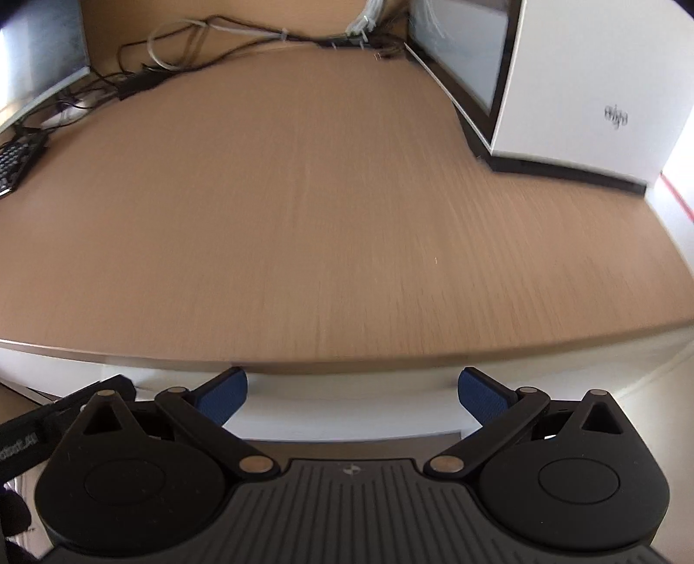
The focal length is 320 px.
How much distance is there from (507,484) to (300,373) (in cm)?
10.9

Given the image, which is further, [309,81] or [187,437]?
[309,81]

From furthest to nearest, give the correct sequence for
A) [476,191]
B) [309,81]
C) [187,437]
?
[309,81] > [476,191] > [187,437]

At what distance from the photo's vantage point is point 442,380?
0.145 meters

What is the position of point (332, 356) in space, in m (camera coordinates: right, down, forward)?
(-0.010, 0.027, 0.142)

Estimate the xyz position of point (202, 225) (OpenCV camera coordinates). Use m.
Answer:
(-0.097, -0.046, 0.187)

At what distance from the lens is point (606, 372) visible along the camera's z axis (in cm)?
14.9

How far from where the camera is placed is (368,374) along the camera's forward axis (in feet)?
0.475

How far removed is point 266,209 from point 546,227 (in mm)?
186

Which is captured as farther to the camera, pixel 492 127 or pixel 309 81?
pixel 309 81

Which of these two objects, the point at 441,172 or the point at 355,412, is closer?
the point at 355,412

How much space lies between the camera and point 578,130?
0.578 ft

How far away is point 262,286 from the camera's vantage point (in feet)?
0.534

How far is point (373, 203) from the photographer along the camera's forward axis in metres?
0.195

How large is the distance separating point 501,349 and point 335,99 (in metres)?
0.276

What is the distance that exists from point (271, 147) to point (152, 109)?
251 mm

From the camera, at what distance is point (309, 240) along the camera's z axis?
179 mm

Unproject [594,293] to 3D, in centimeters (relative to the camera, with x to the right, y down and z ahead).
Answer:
(14.8, -0.2, 16.0)

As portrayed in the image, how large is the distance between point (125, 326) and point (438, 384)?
170mm

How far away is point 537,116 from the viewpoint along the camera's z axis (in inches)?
6.76

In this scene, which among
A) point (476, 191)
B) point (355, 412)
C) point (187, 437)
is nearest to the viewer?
point (187, 437)

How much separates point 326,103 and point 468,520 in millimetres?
328

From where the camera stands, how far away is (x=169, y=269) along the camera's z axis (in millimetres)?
169
